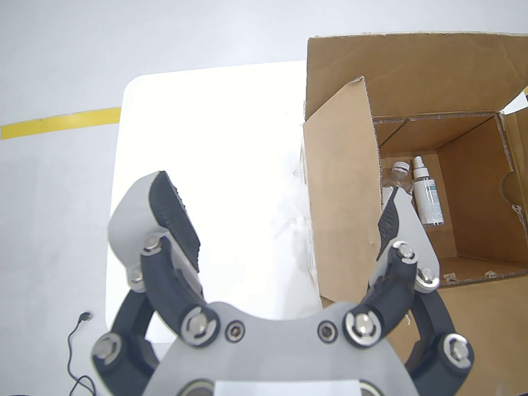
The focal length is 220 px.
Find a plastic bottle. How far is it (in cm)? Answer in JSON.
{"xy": [424, 186], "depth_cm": 41.7}
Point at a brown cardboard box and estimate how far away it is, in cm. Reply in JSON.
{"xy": [509, 176], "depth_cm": 30.3}
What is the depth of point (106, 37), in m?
1.285
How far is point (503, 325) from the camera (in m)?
0.227
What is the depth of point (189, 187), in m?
0.462
